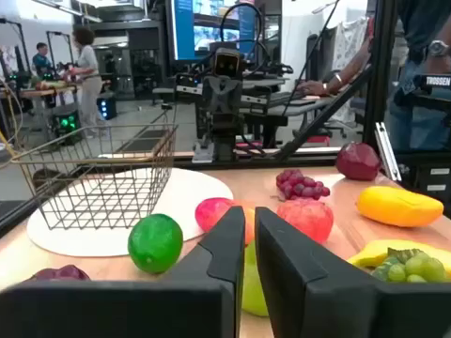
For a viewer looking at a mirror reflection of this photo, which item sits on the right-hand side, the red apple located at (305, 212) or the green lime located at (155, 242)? the green lime
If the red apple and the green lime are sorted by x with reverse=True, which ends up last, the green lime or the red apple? the green lime
